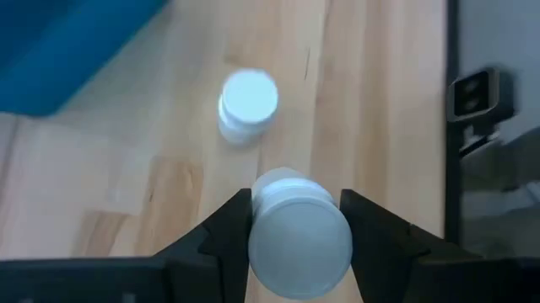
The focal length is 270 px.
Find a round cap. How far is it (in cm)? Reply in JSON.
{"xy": [250, 89], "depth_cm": 18.4}
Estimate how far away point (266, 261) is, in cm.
8.8
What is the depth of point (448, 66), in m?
0.30
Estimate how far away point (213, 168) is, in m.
0.24
